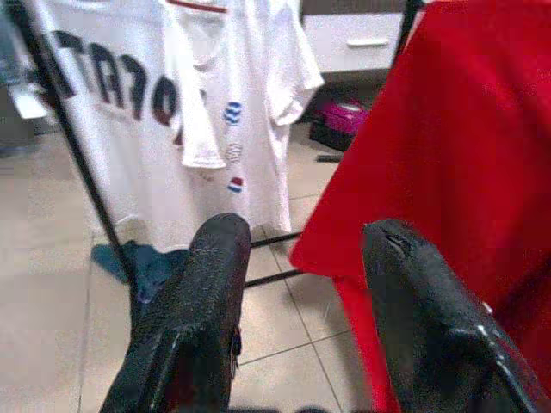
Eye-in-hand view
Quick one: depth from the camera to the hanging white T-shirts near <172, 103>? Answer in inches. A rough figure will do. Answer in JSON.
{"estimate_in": 21}
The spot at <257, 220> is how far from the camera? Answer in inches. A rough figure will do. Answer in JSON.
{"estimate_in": 32}
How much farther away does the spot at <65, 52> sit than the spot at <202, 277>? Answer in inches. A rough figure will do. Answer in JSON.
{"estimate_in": 20}
